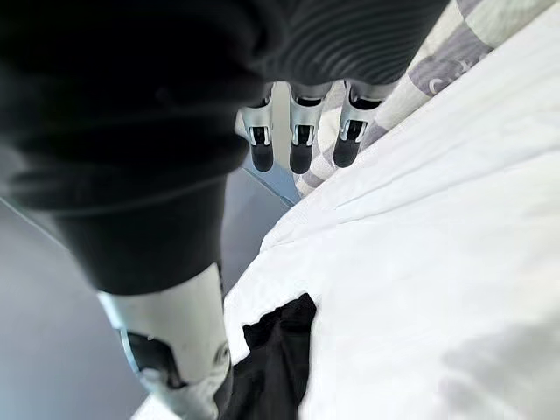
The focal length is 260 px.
is the camera less than 60cm away from point (298, 377)
(yes/no) Yes.
Point (481, 339) further away than point (216, 234)? (yes/no) Yes.
Is point (529, 347) or is point (429, 169) the farther one from the camera? Use a full sentence. Seen from the camera, of point (529, 347) and point (429, 169) the further one is point (429, 169).
Distance from point (481, 339) to point (529, 347)? Use a full sentence. In the real scene, point (529, 347) and point (481, 339) are separated by 3.0cm, point to point.
